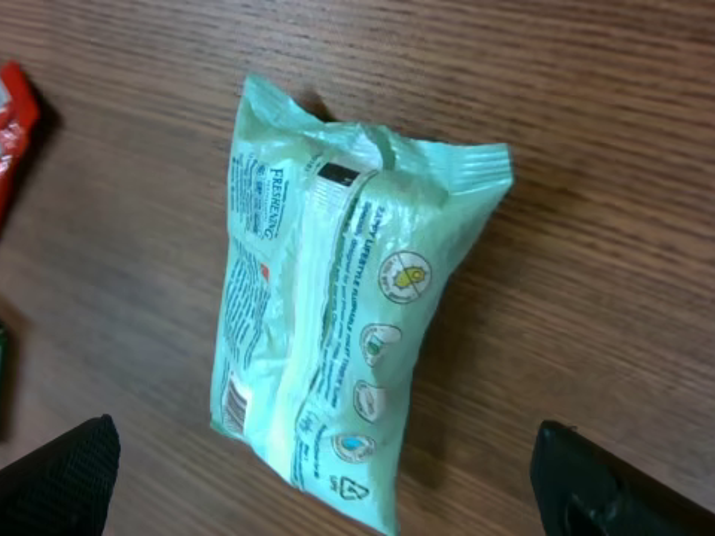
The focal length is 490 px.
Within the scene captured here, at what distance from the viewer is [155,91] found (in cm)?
17.0

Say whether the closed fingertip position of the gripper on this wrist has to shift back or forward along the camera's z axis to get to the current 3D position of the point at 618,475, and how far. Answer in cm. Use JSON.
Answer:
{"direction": "back", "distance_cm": 2.3}

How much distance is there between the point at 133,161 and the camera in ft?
0.597

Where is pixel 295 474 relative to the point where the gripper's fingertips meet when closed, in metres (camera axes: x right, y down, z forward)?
(-0.012, 0.028, 0.052)

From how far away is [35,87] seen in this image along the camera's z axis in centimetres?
19.2

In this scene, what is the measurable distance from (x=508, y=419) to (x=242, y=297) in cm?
9.1

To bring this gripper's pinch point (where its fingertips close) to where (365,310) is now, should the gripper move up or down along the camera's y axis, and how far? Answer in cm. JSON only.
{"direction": "up", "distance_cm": 2.4}

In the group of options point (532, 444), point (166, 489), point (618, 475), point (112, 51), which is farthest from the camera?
point (166, 489)

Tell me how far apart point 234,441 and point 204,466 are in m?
0.025

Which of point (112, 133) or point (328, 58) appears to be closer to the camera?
point (328, 58)

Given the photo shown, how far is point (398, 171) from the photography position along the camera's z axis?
118mm

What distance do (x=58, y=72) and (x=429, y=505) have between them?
0.715 ft

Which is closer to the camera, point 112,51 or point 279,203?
point 279,203

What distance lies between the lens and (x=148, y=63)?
0.552ft

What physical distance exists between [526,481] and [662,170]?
0.098 meters

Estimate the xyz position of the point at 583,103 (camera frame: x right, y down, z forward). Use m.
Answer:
(0.056, -0.041, 0.123)

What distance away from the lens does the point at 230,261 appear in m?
0.159

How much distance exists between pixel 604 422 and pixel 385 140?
0.100 metres

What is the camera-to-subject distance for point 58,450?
0.239ft

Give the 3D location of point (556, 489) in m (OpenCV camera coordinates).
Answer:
(0.035, 0.039, 0.088)

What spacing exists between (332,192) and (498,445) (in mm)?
97

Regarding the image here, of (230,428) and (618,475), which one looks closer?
(618,475)

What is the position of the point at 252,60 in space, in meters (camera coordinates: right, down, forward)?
(-0.034, -0.067, 0.153)

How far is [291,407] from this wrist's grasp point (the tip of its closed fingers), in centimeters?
4.9

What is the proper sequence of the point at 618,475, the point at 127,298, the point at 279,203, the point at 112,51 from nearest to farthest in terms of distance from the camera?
1. the point at 618,475
2. the point at 279,203
3. the point at 112,51
4. the point at 127,298

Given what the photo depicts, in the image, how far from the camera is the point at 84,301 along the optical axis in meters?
0.212

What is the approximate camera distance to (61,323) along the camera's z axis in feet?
0.730
